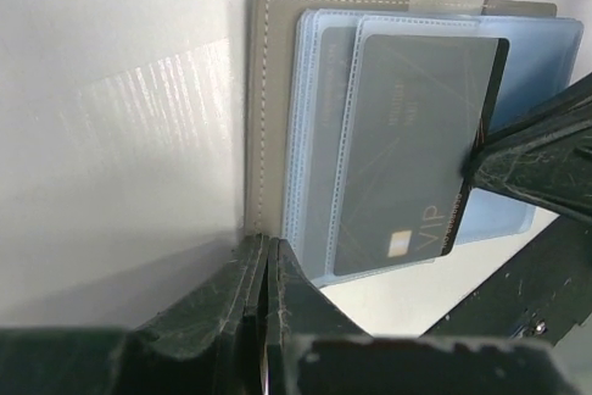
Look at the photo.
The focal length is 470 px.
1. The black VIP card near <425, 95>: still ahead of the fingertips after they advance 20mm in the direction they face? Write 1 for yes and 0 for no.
1
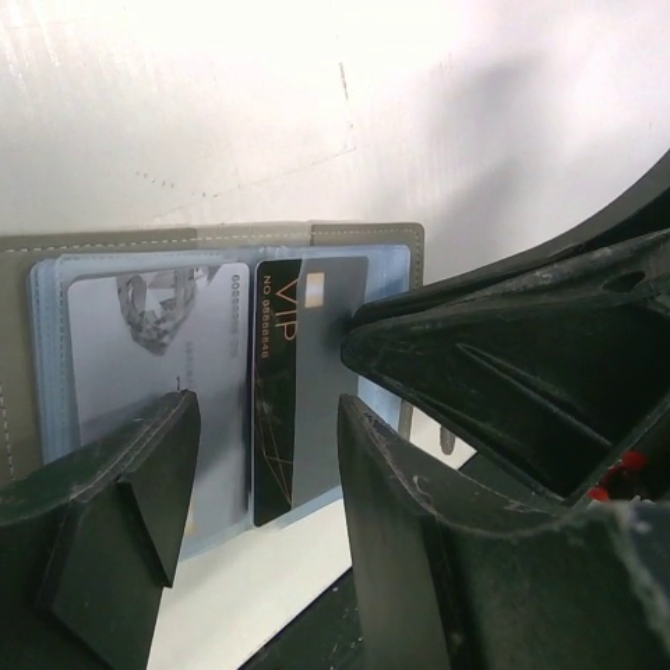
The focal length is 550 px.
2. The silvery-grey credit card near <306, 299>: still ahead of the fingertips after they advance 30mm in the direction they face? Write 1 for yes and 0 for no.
1
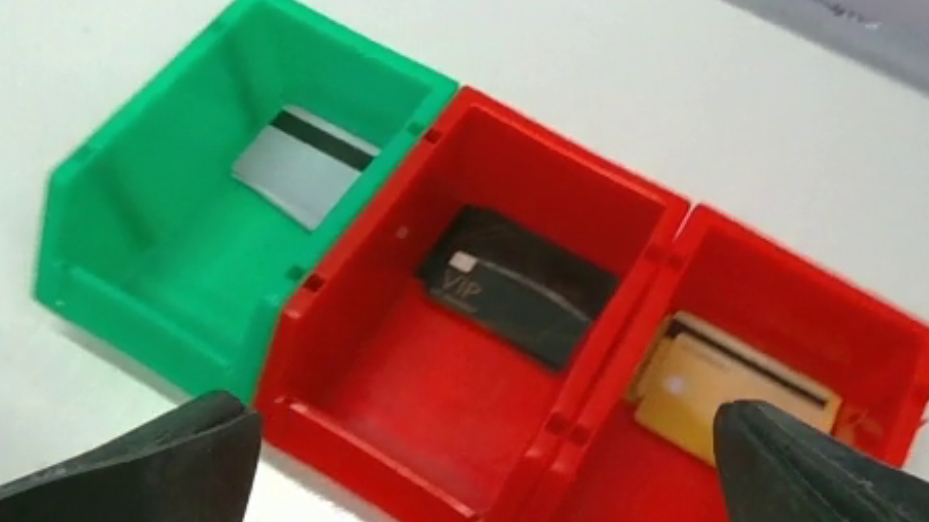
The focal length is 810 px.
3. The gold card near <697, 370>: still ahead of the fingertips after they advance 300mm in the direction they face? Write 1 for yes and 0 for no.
0
